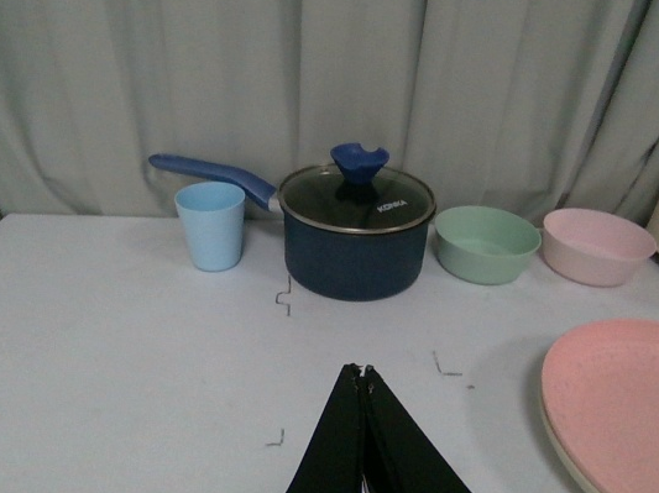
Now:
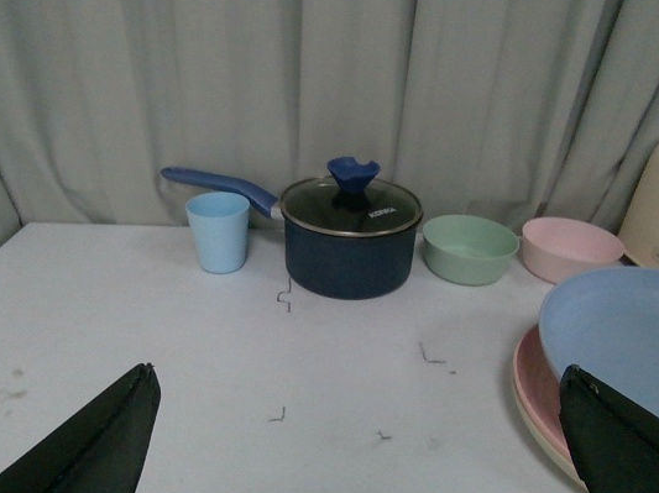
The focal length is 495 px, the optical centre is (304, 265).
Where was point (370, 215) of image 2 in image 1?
[378, 209]
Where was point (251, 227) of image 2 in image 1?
[248, 219]
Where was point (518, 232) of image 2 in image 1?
[539, 225]
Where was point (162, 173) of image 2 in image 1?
[150, 161]
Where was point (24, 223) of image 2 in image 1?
[2, 213]
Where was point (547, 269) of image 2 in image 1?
[570, 267]
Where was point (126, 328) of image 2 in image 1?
[109, 334]
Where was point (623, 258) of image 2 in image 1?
[655, 256]
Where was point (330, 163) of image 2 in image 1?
[334, 150]
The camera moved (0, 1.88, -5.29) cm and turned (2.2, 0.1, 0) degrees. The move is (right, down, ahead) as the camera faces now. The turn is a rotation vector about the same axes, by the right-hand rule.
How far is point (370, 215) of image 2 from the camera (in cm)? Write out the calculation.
Same point in image 1: (378, 209)
Lens distortion: small
Corrected for the turn = (378, 209) rotated by (-2.2, -0.1, 0) degrees = (377, 228)
Shift in y = 228 - 215 = 13 px
Pixels from centre = 228 - 265 = -37 px
Depth = (focal length * move down - pixels from centre * move ahead) / shift = (495 * 1.88 - (-37) * (-5.29)) / 13 = (930.6 - 195.73) / 13 = 734.87 / 13 = 56.5 cm
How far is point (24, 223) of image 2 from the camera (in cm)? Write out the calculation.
Same point in image 1: (2, 213)
Lens distortion: small
Corrected for the turn = (2, 213) rotated by (-2.2, -0.1, 0) degrees = (2, 232)
Shift in x = 2 - 24 = -22 px
Pixels from centre = 2 - 304 = -302 px
Depth = (focal length * move right - pixels from centre * move ahead) / shift = (495 * 0 - (-302) * (-5.29)) / (-22) = (0 - 1597.58) / (-22) = -1597.58 / (-22) = 72.6 cm
